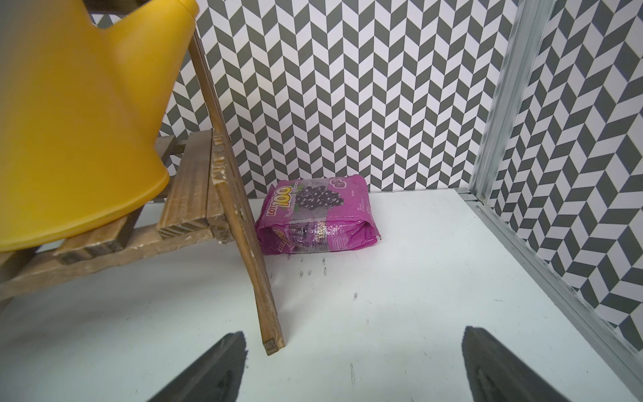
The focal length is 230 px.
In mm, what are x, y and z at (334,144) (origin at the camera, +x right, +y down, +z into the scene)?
(0, -117, 445)

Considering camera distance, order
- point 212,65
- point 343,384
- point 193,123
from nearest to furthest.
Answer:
point 343,384 < point 212,65 < point 193,123

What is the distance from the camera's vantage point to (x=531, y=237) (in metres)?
0.379

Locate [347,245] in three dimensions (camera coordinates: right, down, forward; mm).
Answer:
(18, 48, 315)

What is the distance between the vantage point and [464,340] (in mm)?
88

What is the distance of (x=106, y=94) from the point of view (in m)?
0.111

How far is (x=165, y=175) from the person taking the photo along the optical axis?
0.486ft

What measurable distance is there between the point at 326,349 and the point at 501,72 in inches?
18.88

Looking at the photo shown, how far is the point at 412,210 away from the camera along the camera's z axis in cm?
42.0

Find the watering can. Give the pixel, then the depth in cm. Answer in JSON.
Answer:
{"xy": [76, 121], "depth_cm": 10.1}

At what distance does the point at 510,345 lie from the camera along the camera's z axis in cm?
22.1

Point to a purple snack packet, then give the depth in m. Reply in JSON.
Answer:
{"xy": [312, 215], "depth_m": 0.309}

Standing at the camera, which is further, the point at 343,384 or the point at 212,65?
the point at 212,65

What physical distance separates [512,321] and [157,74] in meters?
0.368

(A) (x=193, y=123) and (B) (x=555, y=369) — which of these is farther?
(A) (x=193, y=123)

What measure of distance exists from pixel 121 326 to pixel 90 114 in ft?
0.779

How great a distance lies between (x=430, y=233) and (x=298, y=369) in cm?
26.6

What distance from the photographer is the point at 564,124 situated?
1.029ft

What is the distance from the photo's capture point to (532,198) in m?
0.374
